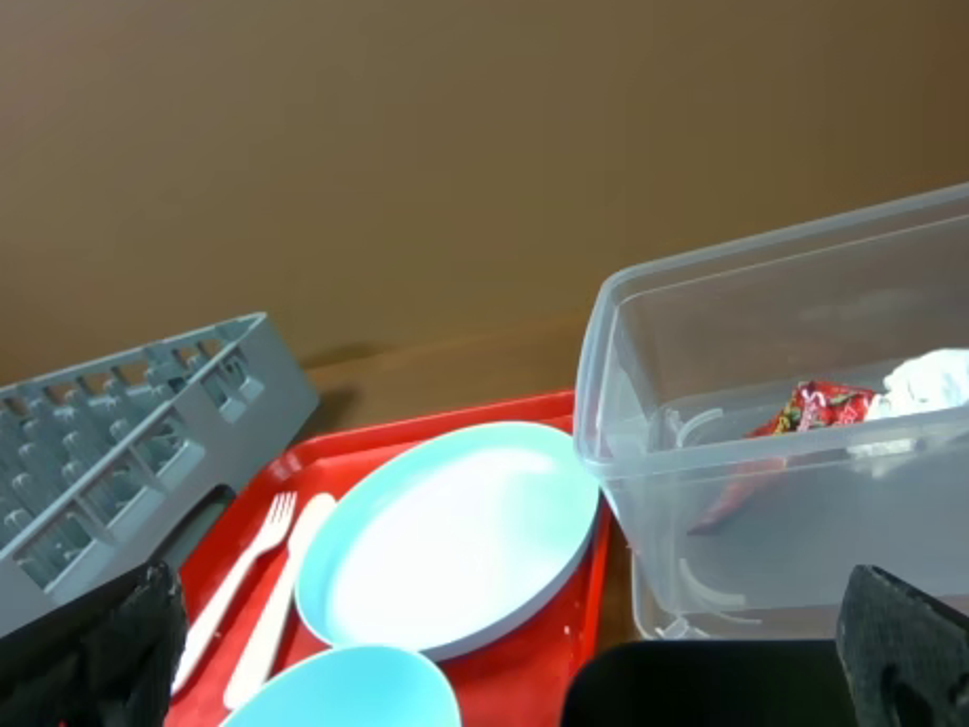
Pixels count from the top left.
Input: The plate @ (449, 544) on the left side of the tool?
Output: yes
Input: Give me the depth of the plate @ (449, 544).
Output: 15.7 in
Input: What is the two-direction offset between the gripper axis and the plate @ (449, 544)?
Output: left 1.5 in, then down 7.9 in
